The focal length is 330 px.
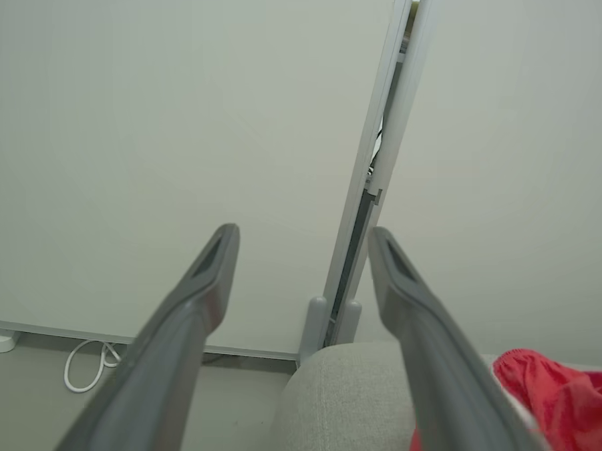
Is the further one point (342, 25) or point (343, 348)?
point (342, 25)

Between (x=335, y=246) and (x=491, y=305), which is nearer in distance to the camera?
(x=335, y=246)

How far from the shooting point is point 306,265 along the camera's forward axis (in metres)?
0.698

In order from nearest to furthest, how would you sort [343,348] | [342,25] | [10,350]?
[343,348], [342,25], [10,350]

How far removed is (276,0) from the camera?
20.38 inches

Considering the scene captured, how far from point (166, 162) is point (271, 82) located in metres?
0.239

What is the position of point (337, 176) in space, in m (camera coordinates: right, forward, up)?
(0.070, 0.633, 0.096)

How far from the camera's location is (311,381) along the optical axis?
39.6 centimetres

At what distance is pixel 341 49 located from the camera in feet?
1.809

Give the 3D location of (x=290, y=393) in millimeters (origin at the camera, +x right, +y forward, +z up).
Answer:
(-13, 414, -212)

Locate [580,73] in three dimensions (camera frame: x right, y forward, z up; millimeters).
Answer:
(533, 587, 290)

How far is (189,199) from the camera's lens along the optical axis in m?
0.628

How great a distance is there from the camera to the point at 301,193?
639 millimetres

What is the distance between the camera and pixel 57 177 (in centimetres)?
59.5

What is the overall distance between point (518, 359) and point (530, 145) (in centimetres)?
52.5

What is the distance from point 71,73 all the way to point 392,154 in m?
0.580

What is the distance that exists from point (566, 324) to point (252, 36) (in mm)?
996

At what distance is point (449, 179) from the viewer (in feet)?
2.128

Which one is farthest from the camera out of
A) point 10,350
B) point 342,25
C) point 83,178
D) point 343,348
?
point 10,350

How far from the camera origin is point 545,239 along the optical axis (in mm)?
715

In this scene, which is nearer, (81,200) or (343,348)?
(343,348)

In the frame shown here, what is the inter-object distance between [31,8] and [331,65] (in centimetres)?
49.5

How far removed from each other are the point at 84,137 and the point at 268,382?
650 millimetres
